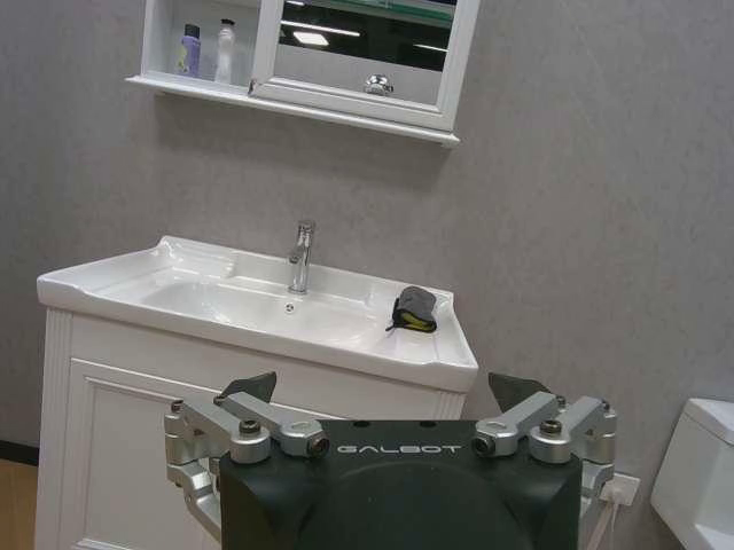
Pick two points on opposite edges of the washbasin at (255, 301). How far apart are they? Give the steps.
Real size ≈ 79.1 cm
Endpoints: (77, 266), (467, 344)
Size in pixels = √((467 − 77)² + (344 − 266)²) = 398 px
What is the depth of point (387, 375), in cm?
75.8
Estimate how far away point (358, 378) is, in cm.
76.9
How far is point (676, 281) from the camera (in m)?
1.139
